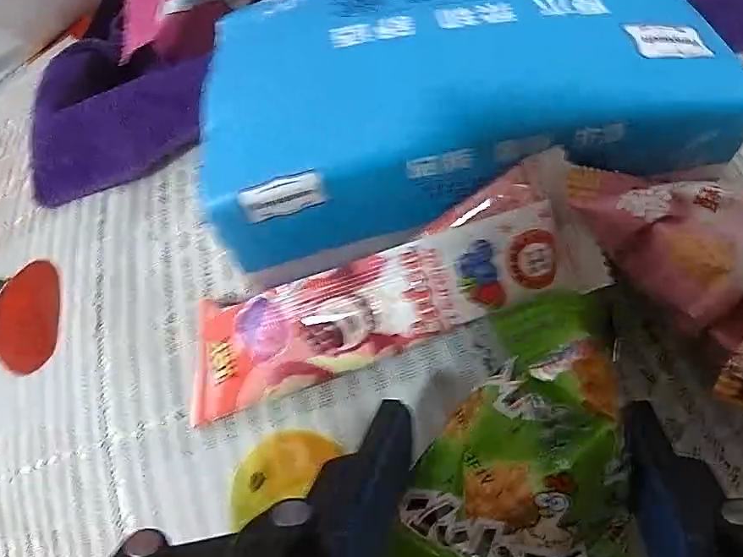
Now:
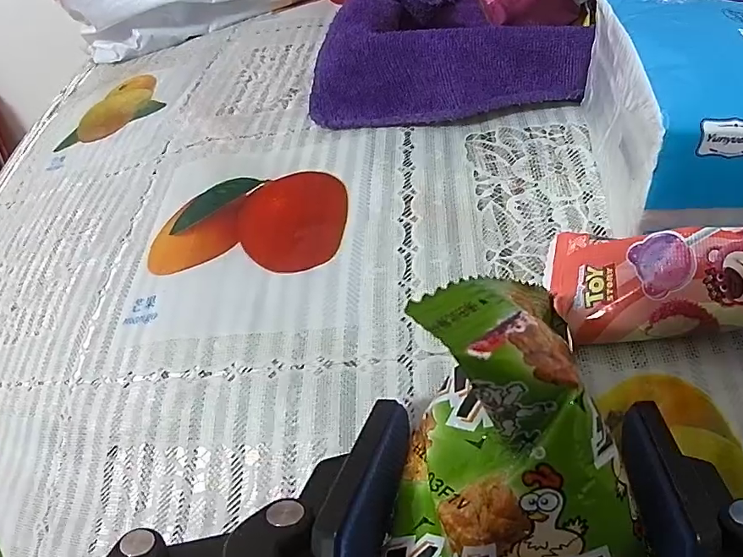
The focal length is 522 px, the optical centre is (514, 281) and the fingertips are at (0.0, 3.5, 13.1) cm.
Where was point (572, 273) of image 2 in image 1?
[205, 348]
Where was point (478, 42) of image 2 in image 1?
[130, 99]
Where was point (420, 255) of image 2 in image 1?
[108, 339]
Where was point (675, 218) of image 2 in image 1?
[278, 274]
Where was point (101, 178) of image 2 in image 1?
out of view
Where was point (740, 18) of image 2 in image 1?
[351, 7]
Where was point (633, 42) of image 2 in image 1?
[207, 95]
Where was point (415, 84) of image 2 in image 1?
[97, 151]
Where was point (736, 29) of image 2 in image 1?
[331, 31]
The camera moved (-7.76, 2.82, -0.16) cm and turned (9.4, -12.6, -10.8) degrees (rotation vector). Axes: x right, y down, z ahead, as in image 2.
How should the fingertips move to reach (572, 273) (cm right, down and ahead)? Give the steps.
Same point in image 1: (205, 348)
Lens distortion: too large to triangulate
Depth by eye ≈ 14.2 cm
Right of the camera = (x - centre x) · depth / focal length = (572 - 514) · 14.2 / 522 = 1.6 cm
Down from the camera = (y - centre y) · depth / focal length = (273 - 281) · 14.2 / 522 = -0.2 cm
From the fingertips = (right, down, depth) - fingertips = (1.6, -0.2, 14.2) - (0.0, 3.5, 13.1) = (1.6, -3.7, 1.1) cm
Between the fingers? no
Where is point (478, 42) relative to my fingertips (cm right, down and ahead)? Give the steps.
Same point in image 1: (130, 99)
Lens distortion: too large to triangulate
Depth by eye ≈ 18.3 cm
Right of the camera ≈ -1.4 cm
Down from the camera ≈ -9.1 cm
From the fingertips = (right, down, depth) - fingertips = (-1.4, -9.1, 18.3) - (0.0, 3.5, 13.1) = (-1.4, -12.6, 5.2) cm
Between the fingers? no
